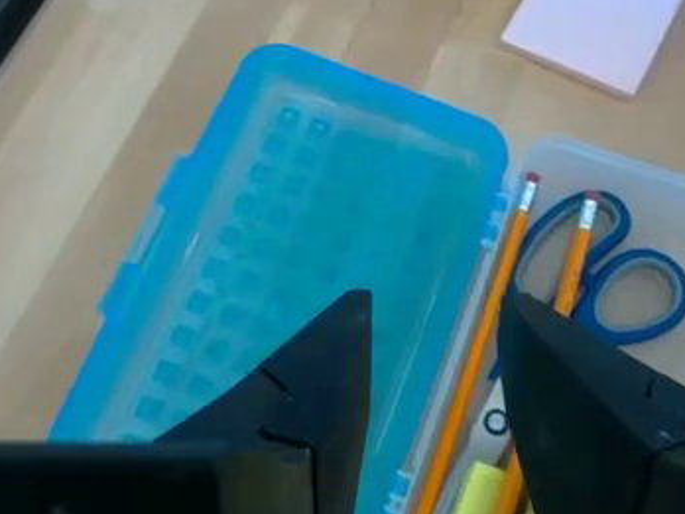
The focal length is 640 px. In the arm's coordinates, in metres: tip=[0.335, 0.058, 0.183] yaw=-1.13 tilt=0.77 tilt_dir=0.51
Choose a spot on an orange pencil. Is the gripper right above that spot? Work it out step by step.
Orange pencil: at (449, 434)
Where the gripper would land: (435, 430)
Error right in the image: about 0.006 m
Error up in the image: about -0.002 m
Image right, in the arm's axes = (cos(yaw), sin(yaw)) = (cos(-1.13), sin(-1.13)) = (0.427, -0.904)
Image up, in the arm's axes = (-sin(yaw), cos(yaw)) = (0.904, 0.427)
Move = error right * image right + error up * image up = 0.006 * (0.427, -0.904) + (-0.002) * (0.904, 0.427) = (0.001, -0.006) m
Goal = tip + move = (0.335, 0.058) + (0.001, -0.006) = (0.336, 0.052) m
Distance to move = sqrt(0.001^2 + (-0.006)^2) = 0.006 m
Lined up (within 0.02 m)? 0.006 < 0.02, so yes
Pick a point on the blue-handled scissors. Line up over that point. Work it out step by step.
Blue-handled scissors: at (607, 266)
Where the gripper would land: (435, 430)
Error right in the image: about 0.081 m
Error up in the image: about 0.070 m
Image right, in the arm's axes = (cos(yaw), sin(yaw)) = (cos(-1.13), sin(-1.13)) = (0.427, -0.904)
Image up, in the arm's axes = (-sin(yaw), cos(yaw)) = (0.904, 0.427)
Move = error right * image right + error up * image up = 0.081 * (0.427, -0.904) + 0.070 * (0.904, 0.427) = (0.098, -0.043) m
Goal = tip + move = (0.335, 0.058) + (0.098, -0.043) = (0.433, 0.015) m
Distance to move = sqrt(0.098^2 + (-0.043)^2) = 0.107 m
Lined up before the move (within 0.02 m)? 0.107 >= 0.02, so no
